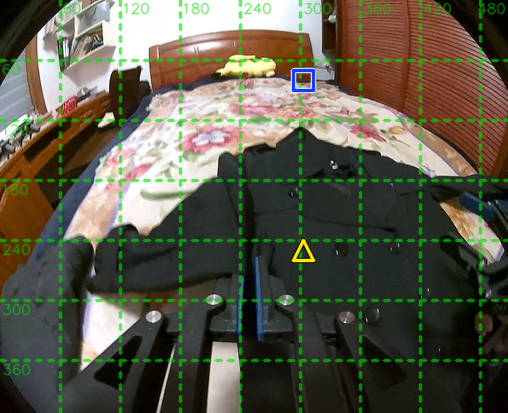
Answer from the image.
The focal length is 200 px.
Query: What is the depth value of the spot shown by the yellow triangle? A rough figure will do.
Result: Depth: 25 cm.
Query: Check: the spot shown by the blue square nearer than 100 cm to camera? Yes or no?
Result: no
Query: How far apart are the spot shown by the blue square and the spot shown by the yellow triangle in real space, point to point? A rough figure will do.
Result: They're about 164 cm apart.
